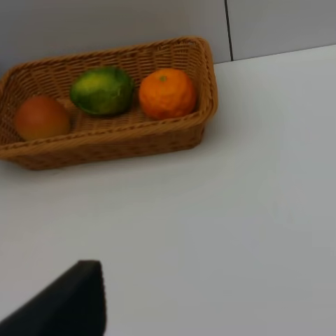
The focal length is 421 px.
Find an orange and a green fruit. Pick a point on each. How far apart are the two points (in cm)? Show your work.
Orange: pixel (166, 94), depth ≈ 56.0 cm
Green fruit: pixel (101, 89), depth ≈ 56.4 cm
Offset in the image plane ≈ 8.7 cm
Depth offset = 56.4 - 56.0 = 0.4 cm
Total distance = √(offset in the image plane² + depth offset²) = √(8.7² + 0.4²) = 8.7 cm
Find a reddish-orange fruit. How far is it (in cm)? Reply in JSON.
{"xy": [42, 117], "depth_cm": 54.0}
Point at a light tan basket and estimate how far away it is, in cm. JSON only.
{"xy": [103, 143], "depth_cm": 51.3}
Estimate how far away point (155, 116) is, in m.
0.562
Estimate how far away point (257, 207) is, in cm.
47.6
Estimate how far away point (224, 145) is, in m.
0.556
